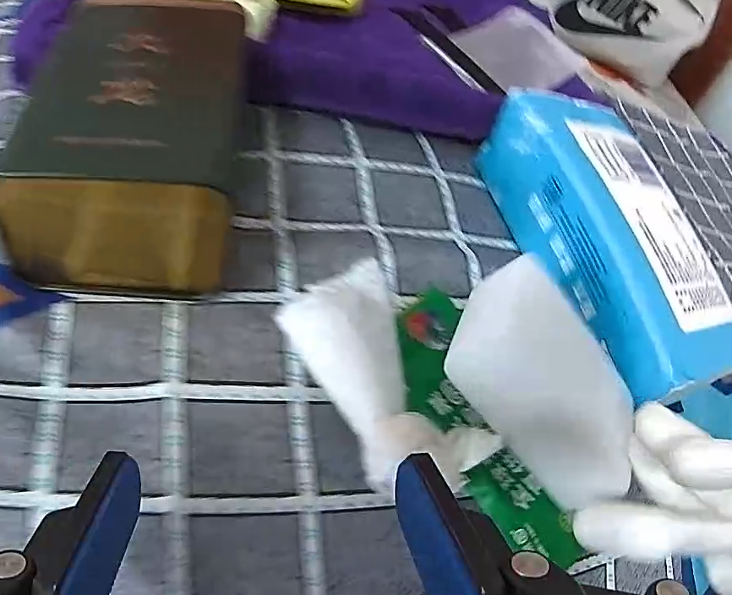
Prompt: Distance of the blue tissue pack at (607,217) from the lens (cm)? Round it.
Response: 20 cm

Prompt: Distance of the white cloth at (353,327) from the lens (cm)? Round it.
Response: 18 cm

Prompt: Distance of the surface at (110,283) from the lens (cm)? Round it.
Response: 17 cm

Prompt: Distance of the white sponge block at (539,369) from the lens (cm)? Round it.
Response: 16 cm

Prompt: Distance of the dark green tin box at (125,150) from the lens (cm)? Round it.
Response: 13 cm

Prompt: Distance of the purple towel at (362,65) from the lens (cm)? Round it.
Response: 24 cm

